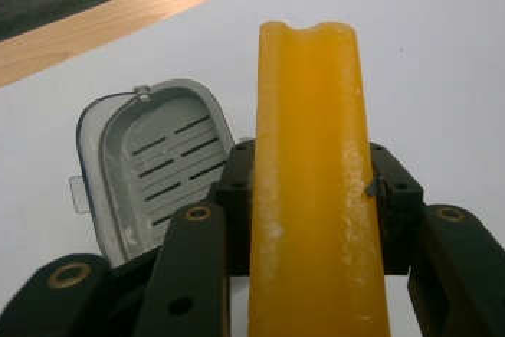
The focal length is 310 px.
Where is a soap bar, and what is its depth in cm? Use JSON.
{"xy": [317, 306], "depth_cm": 6.9}
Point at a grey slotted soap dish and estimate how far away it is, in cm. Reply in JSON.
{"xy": [153, 156], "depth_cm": 19.9}
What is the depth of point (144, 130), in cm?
20.4
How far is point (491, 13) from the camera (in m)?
0.298
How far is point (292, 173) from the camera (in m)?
0.081
